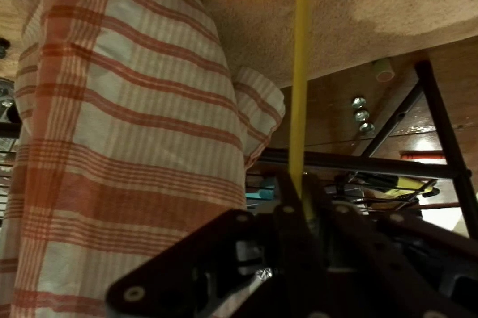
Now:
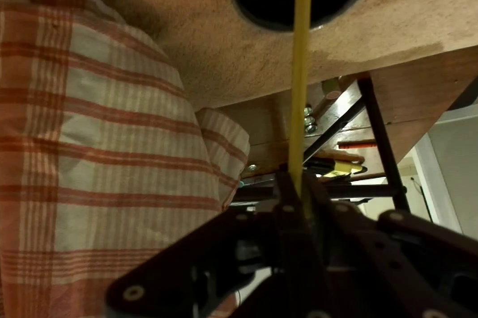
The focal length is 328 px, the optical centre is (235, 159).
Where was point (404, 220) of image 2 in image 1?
on the gripper
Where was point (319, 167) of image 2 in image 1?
[378, 180]
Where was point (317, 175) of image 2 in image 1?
[376, 191]
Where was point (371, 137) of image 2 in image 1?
[439, 145]
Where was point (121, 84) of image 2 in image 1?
[155, 15]
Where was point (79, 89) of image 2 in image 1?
[116, 10]
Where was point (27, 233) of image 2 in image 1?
[52, 123]
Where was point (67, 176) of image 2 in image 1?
[95, 81]
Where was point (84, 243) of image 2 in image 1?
[103, 148]
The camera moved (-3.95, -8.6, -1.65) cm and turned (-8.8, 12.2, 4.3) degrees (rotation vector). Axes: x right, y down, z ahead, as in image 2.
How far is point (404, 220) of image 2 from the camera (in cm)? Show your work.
Same point in image 1: it moves with the camera, so can't triangulate
Depth ≈ 11.7 cm
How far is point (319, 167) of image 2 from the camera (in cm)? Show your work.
Same point in image 1: (378, 180)
Lens distortion: small
Corrected for the turn = (378, 180) rotated by (8.8, -12.2, -4.3) degrees = (300, 122)
Parallax in y = 122 - 167 = -45 px
Pixels from centre = 122 - 159 = -37 px
Depth = (focal length × move down - pixels from centre × move ahead) / parallax = (328 × (-8.6) - (-37) × (-1.65)) / (-45) = (-2820.8 - 61.05) / (-45) = -2881.85 / (-45) = 64.0 cm
